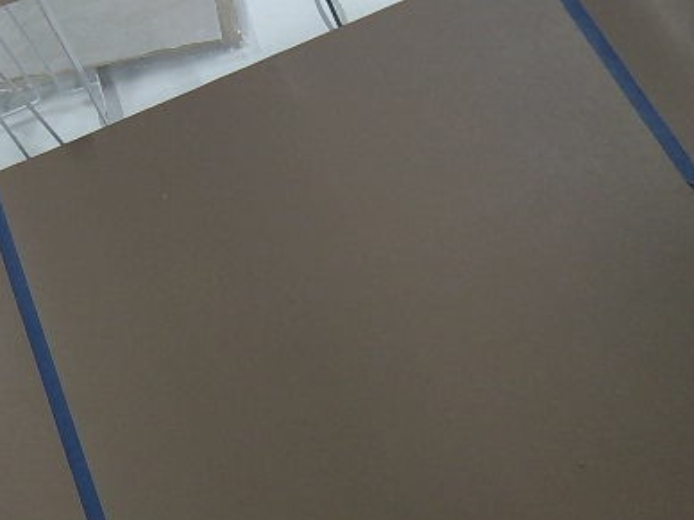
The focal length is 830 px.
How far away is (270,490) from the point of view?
458mm

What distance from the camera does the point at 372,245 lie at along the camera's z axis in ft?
1.685

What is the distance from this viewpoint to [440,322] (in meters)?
0.494

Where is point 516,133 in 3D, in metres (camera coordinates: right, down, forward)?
(0.105, -0.079, 0.540)

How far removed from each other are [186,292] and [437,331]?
15.3cm

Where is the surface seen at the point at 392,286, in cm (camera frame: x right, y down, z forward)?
(2.7, 1.6, 50.3)

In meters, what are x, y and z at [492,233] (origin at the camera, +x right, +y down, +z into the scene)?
(0.087, -0.016, 0.515)

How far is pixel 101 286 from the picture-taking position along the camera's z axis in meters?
0.508

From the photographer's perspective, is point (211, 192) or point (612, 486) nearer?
point (612, 486)

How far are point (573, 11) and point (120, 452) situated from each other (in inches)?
15.91

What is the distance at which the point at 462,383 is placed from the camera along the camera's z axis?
1.571 feet

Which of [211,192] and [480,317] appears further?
[211,192]

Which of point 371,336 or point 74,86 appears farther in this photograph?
point 74,86

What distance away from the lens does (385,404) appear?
0.475 m

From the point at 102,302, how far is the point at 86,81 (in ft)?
0.639

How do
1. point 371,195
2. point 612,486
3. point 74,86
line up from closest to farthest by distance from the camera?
point 612,486, point 371,195, point 74,86

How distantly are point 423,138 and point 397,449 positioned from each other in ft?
0.654

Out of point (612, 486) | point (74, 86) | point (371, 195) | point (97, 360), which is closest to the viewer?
point (612, 486)

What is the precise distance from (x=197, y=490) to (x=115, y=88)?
0.362m

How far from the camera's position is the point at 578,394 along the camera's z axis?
1.557ft

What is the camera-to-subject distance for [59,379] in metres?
0.486

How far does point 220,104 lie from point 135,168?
0.072 meters

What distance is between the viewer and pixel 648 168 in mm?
528
